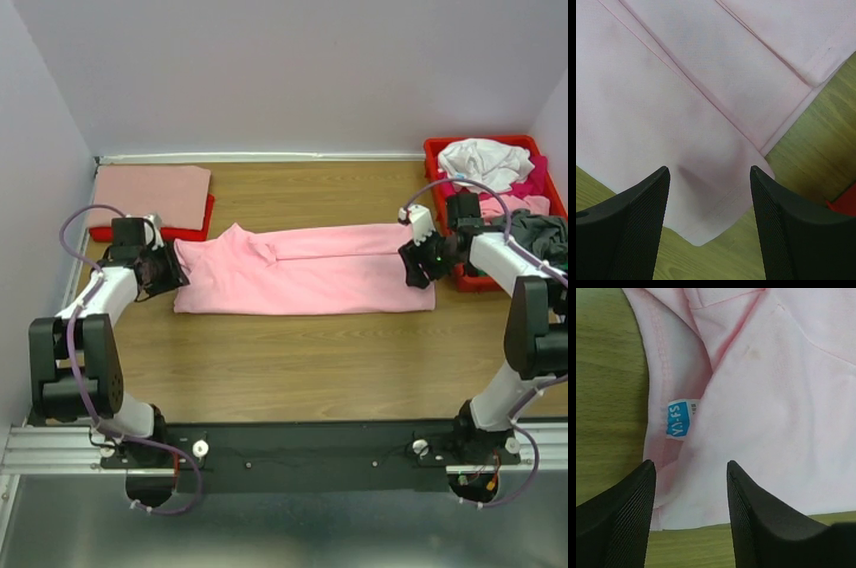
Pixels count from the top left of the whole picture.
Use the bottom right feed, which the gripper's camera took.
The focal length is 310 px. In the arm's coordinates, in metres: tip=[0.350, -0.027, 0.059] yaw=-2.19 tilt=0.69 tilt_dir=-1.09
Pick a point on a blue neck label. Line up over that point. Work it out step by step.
Blue neck label: pixel (677, 418)
Going straight down, the gripper lands at: (670, 446)
Offset right in the image ≈ 0.004 m
Offset up in the image ≈ 0.017 m
Image right, in the arm's axes = (cos(yaw), sin(yaw)) = (cos(-2.19), sin(-2.19)) = (-0.580, -0.814)
Image up, in the arm's axes = (-sin(yaw), cos(yaw)) = (0.814, -0.580)
Move = offset right × image right + offset up × image up = 0.004 × (-0.580, -0.814) + 0.017 × (0.814, -0.580) = (0.012, -0.013) m
Target = tip + move = (0.350, -0.027) + (0.012, -0.013) = (0.362, -0.040) m
Distance to move = √(0.012² + (-0.013)²) = 0.018 m
Lined up already (within 0.02 m)? 0.018 < 0.02, so yes
